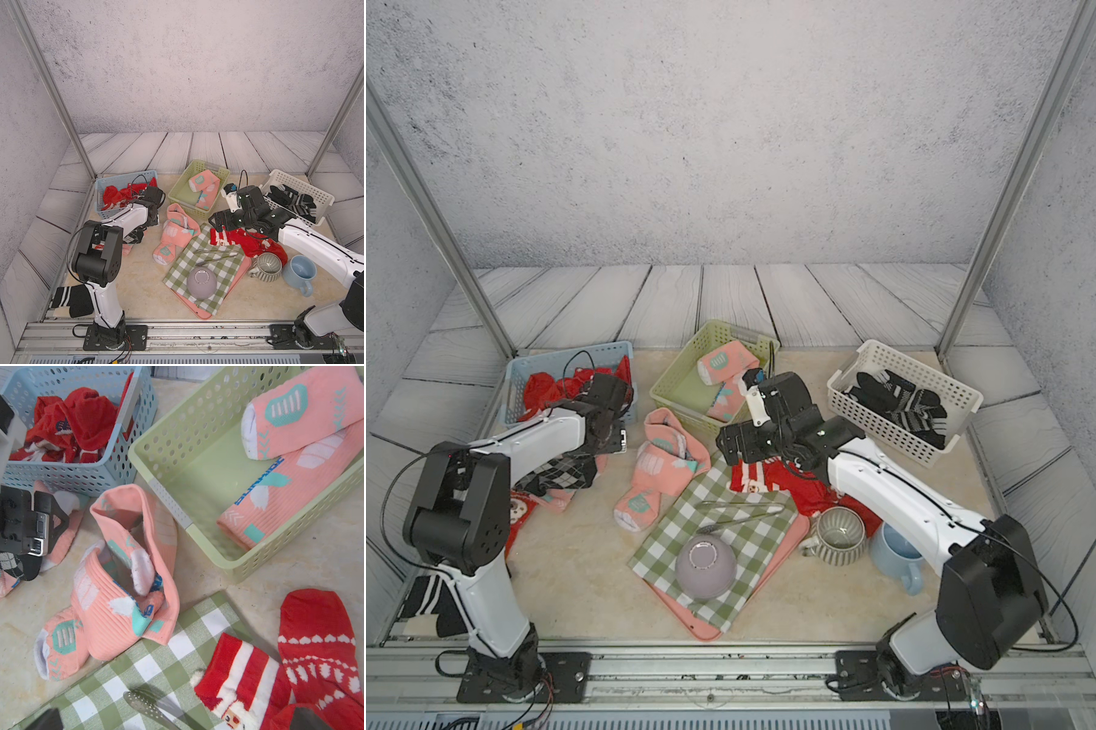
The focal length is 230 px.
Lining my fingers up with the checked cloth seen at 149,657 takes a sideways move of 35 millimeters left.
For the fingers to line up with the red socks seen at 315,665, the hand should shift 133 millimeters right.
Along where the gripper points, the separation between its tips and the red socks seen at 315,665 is 109 millimeters.
